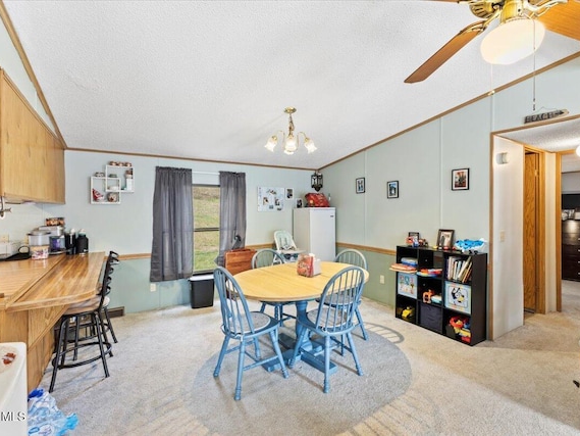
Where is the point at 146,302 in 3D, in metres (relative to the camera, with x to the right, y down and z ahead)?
(-1.99, 1.17, 4.17)

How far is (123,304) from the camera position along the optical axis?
13.3 feet

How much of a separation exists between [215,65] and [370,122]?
2043 mm

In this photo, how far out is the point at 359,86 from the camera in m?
2.76

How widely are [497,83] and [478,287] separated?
6.74ft

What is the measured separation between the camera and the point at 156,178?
166 inches

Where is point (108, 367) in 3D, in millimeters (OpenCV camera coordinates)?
(-1620, 1333, 2705)

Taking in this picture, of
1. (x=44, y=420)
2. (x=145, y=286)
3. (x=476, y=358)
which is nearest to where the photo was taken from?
(x=44, y=420)

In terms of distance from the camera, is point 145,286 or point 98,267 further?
point 145,286

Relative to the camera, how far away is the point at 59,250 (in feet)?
11.4

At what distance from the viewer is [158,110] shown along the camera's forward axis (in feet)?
9.83

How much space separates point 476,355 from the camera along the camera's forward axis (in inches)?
109

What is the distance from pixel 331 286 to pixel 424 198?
6.92ft

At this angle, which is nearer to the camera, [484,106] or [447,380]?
[447,380]

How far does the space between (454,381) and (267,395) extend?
1.49 metres

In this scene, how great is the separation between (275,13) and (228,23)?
1.02 feet

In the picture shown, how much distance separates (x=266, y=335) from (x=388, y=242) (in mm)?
2164

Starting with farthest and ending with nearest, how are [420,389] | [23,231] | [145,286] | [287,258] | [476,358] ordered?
1. [287,258]
2. [145,286]
3. [23,231]
4. [476,358]
5. [420,389]

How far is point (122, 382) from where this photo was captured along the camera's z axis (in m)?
2.44

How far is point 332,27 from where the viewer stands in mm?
2009

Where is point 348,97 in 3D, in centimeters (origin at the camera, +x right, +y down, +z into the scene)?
(59, -121, 298)

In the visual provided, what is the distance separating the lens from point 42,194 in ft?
8.46

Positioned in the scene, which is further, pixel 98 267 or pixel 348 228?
pixel 348 228
